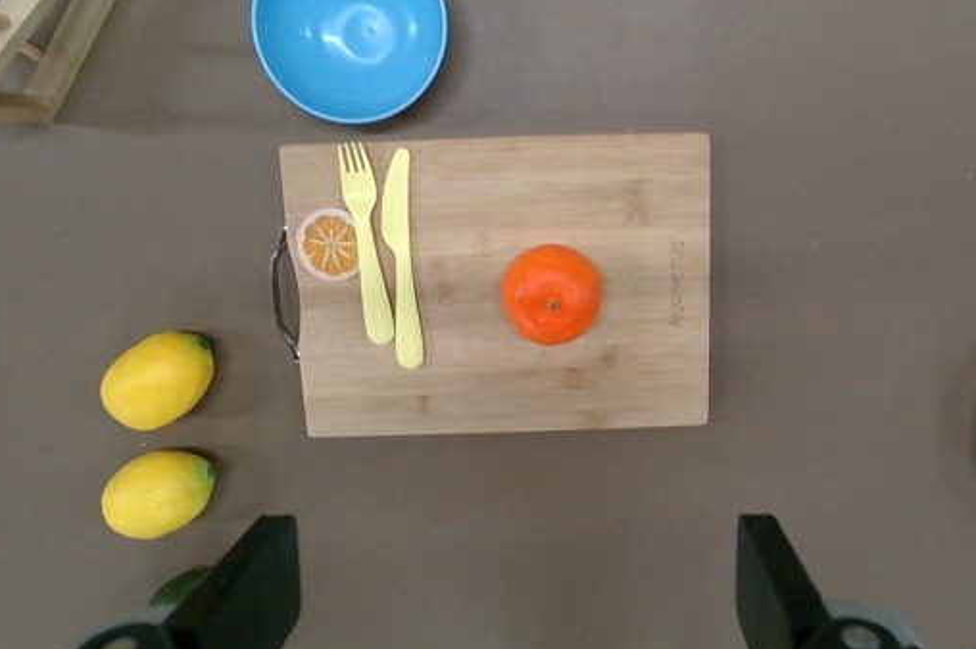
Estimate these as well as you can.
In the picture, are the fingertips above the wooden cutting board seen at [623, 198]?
No.

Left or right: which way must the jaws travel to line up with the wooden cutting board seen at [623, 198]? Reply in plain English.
Right, judging by the image.

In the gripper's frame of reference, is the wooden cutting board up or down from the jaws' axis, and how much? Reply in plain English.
You need 65 millimeters up.

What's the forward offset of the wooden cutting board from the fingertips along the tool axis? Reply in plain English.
422 millimeters along the approach axis.

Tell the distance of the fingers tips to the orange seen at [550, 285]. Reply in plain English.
Distance is 372 millimeters.

